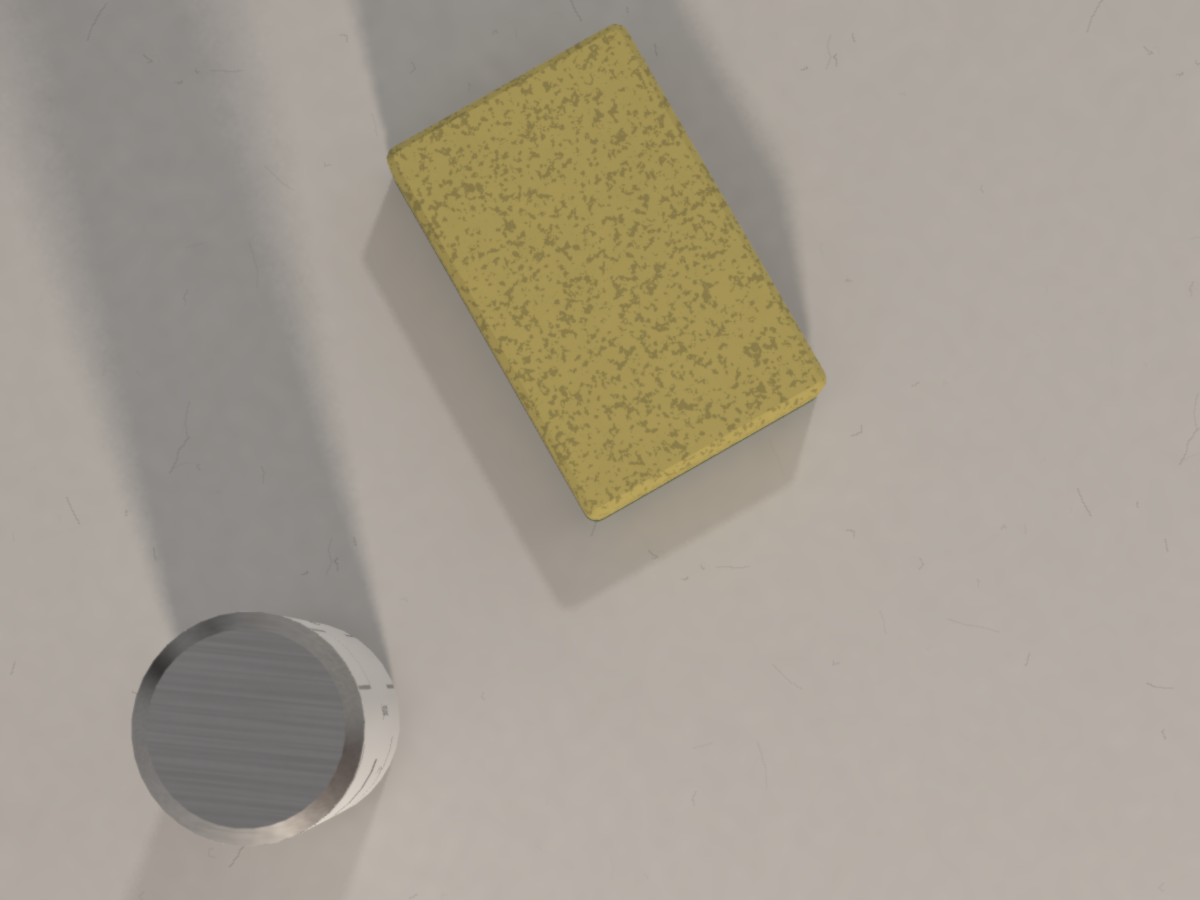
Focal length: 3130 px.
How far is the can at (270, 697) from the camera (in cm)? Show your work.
Physical span ≈ 5.2 cm
Edge pixels: (241, 845), (286, 617)
Span in pixels = √((286 - 241)² + (845 - 617)²) = 232 px
Depth = focal length × physical span / span in pixels = 3130 × 5.2 / 232 = 70.2 cm
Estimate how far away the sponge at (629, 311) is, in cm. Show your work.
Physical span ≈ 11.2 cm
Edge pixels: (501, 86), (712, 457)
Span in pixels = √((712 - 501)² + (457 - 86)²) = 427 px
Depth = focal length × physical span / span in pixels = 3130 × 11.2 / 427 = 82.1 cm
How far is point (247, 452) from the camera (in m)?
0.84
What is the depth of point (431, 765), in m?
0.84
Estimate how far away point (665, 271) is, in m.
0.82
